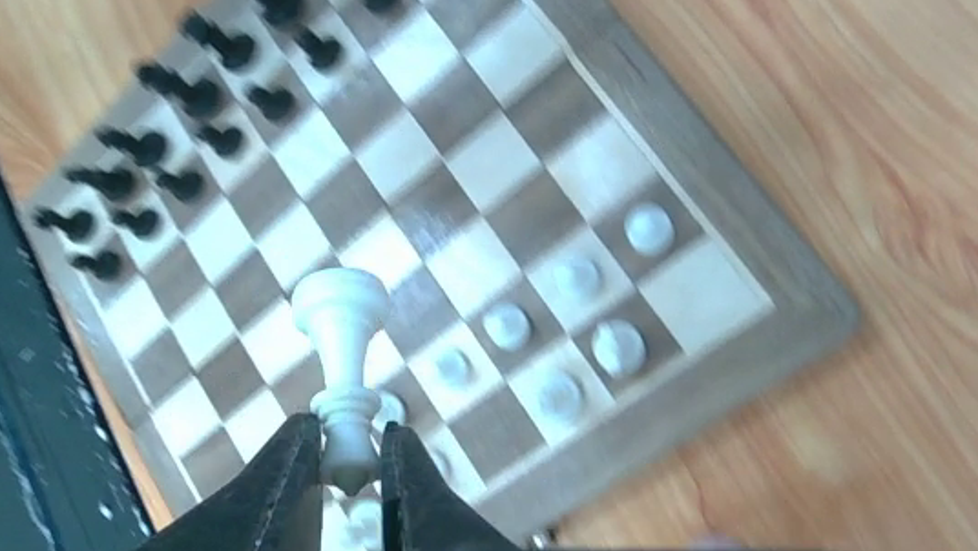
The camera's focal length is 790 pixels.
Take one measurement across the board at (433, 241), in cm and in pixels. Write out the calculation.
True size ≈ 28.7 cm
Edges: (152, 474), (653, 61)
Size in pixels = sqrt((653 - 152)^2 + (474 - 61)^2) = 649 px
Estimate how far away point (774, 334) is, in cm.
27.1
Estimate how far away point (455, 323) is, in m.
0.319
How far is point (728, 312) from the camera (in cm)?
27.7
